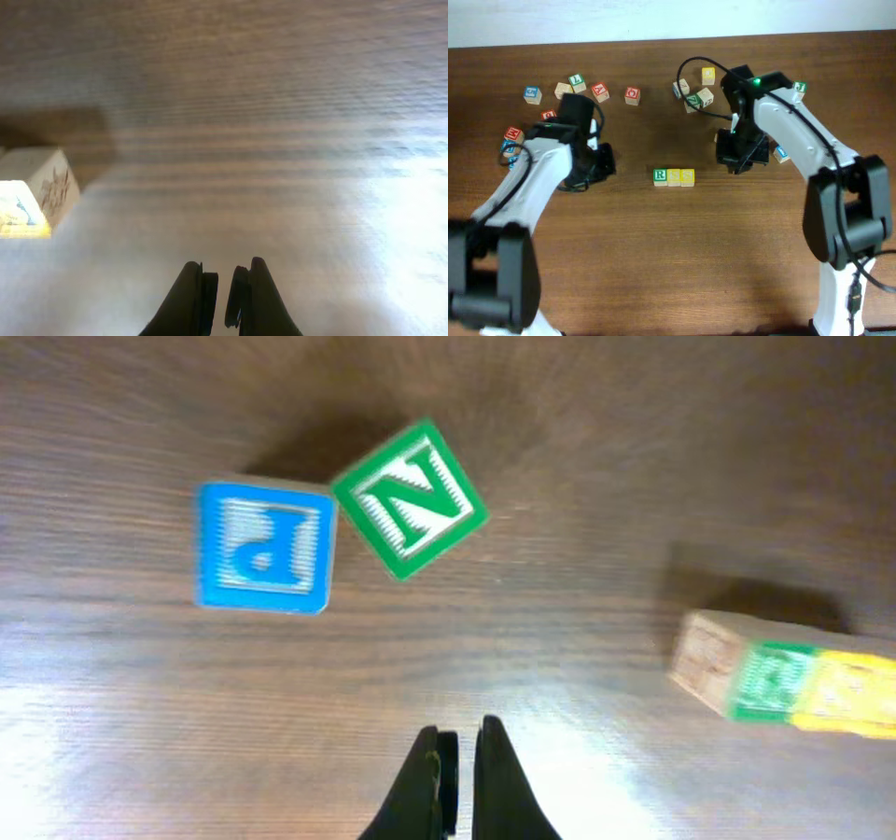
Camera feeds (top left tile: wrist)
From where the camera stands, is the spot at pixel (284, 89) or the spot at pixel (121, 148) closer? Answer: The nearer to the camera, of the spot at pixel (284, 89) and the spot at pixel (121, 148), is the spot at pixel (284, 89).
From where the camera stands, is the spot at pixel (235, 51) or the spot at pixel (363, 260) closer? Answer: The nearer to the camera, of the spot at pixel (235, 51) and the spot at pixel (363, 260), is the spot at pixel (235, 51).
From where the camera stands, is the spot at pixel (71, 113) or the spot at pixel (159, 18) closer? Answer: The nearer to the camera, of the spot at pixel (71, 113) and the spot at pixel (159, 18), is the spot at pixel (159, 18).
